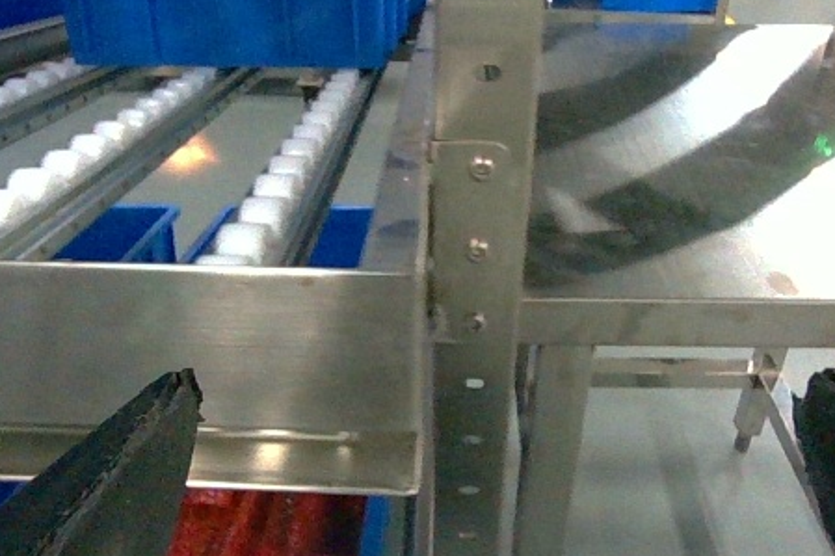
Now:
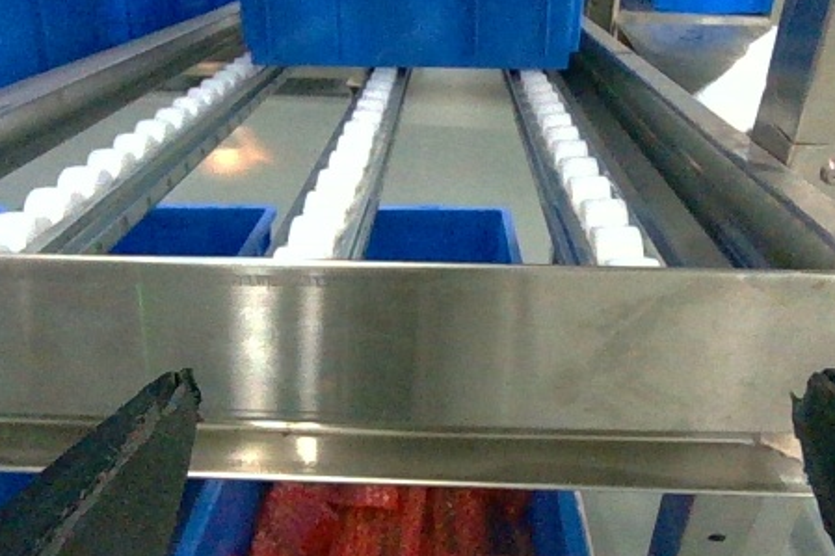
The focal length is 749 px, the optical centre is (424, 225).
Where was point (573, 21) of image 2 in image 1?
[385, 19]
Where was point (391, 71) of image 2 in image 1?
[209, 70]
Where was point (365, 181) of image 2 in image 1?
[73, 180]
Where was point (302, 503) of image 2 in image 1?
hidden
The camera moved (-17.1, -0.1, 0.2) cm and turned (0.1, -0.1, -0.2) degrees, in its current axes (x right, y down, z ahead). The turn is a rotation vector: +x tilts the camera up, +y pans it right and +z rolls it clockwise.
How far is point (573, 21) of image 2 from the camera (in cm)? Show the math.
Same point in image 1: (385, 19)
Lens distortion: small
With the camera's turn undone = (385, 19) rotated by (-0.1, 0.1, 0.2) degrees = (387, 20)
Parallax in x = 387 - 573 = -186 px
Pixels from centre = 387 - 424 = -37 px
Depth = (focal length · move right - pixels from centre · move ahead) / parallax = (749 · (-17.1) - (-37) · 0.2) / (-186) = (-12807.9 - (-7.4)) / (-186) = -12800.5 / (-186) = 68.8 cm
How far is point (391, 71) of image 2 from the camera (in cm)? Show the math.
Same point in image 1: (209, 70)
Lens distortion: small
With the camera's turn undone = (209, 70) rotated by (-0.1, 0.1, 0.2) degrees = (211, 71)
Parallax in x = 211 - 391 = -180 px
Pixels from centre = 211 - 424 = -213 px
Depth = (focal length · move right - pixels from centre · move ahead) / parallax = (749 · (-17.1) - (-213) · 0.2) / (-180) = (-12807.9 - (-42.6)) / (-180) = -12765.3 / (-180) = 70.9 cm
